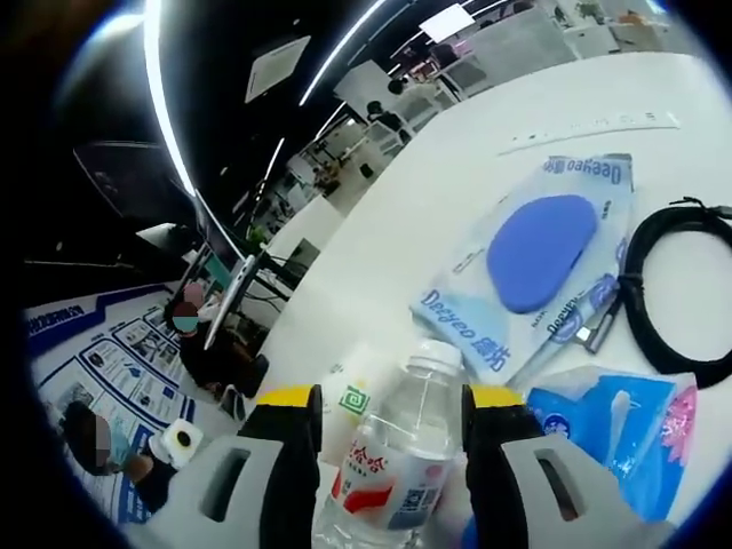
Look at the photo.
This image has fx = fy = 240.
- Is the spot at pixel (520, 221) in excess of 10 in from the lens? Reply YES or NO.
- NO
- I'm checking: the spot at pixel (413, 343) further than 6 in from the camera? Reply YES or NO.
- YES
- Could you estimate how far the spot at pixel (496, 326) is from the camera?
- About 6.4 in
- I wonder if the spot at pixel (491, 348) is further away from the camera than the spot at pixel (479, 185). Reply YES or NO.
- NO
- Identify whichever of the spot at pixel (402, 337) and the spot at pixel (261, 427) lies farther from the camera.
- The spot at pixel (402, 337)
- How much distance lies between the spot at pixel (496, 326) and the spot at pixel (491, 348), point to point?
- About 0.7 in
